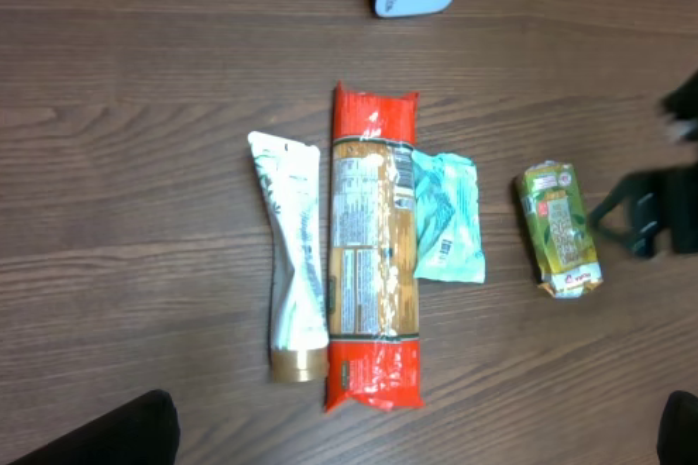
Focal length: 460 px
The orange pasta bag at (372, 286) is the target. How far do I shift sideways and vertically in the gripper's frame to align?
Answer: left by 3.3 cm / down by 13.2 cm
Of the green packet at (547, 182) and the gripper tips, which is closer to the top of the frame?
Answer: the green packet at (547, 182)
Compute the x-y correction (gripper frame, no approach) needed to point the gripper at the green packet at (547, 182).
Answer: right by 13.9 cm / down by 6.6 cm
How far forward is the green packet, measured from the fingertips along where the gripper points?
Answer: approximately 38.0 cm
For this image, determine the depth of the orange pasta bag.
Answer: approximately 40.6 cm
